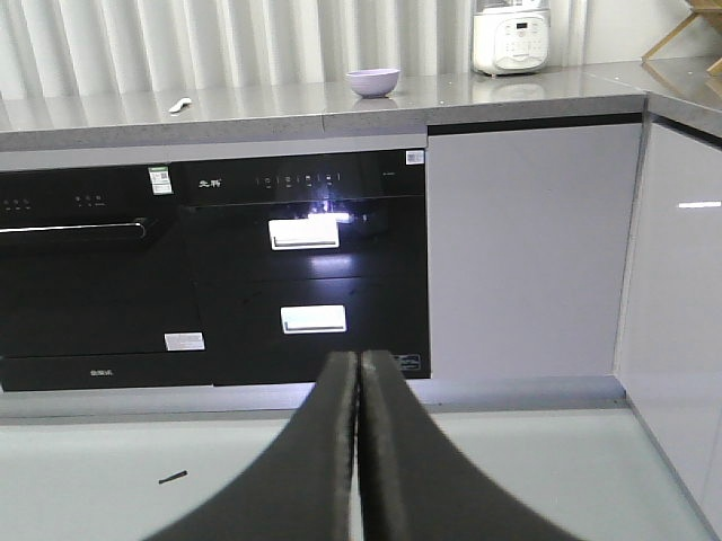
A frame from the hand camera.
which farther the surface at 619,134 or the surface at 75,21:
surface at 75,21
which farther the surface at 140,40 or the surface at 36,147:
surface at 140,40
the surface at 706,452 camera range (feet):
3.3
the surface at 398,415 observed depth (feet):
0.3
